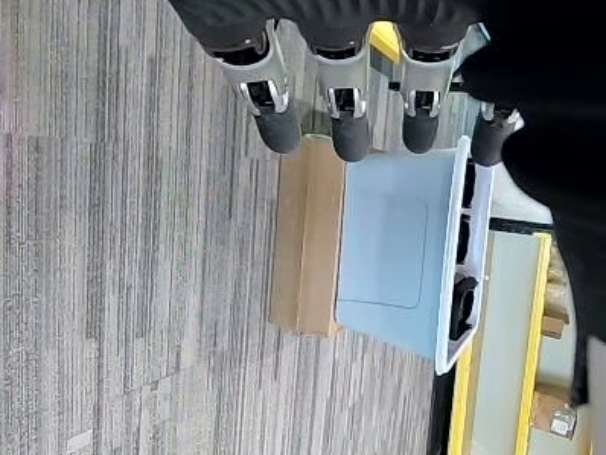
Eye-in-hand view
Compare the depth of pixel (274, 426) and pixel (124, 171); which is closer to the camera?
pixel (124, 171)
How far does pixel (483, 159) lie from the point of view of this shot? Answer in m.
0.171
How distant is pixel (317, 308) from pixel (124, 171)? Answer in m.
0.474
how far is pixel (55, 454) from pixel (337, 369) in real life
Answer in m.
0.816
depth from camera for pixel (55, 454)
Answer in m.
0.734
Pixel (337, 369) nearer to the lens than pixel (317, 308)?
no
